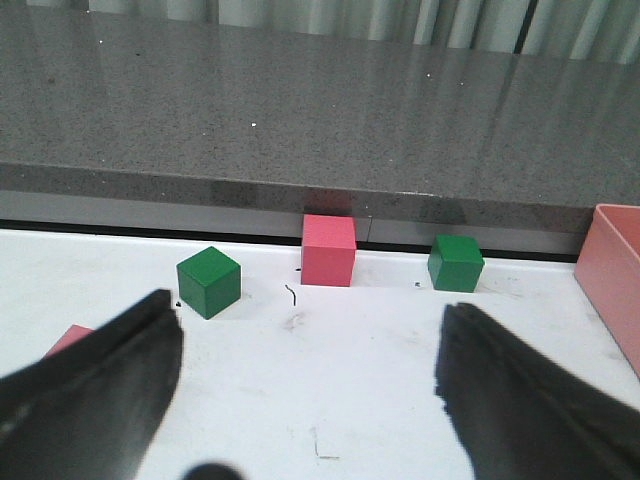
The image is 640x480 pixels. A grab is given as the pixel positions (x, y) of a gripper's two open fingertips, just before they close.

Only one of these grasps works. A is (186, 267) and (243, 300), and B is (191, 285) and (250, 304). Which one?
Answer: A

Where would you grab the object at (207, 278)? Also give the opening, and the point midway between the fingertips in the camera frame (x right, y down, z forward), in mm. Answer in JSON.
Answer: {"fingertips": [[171, 300], [244, 273]], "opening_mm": 85, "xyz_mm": [-121, 75, 533]}

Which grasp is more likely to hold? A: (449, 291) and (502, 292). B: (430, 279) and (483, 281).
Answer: B

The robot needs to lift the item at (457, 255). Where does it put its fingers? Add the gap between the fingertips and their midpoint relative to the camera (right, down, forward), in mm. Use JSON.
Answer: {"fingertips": [[420, 263], [485, 272]], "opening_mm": 78, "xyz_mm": [160, 61, 597]}

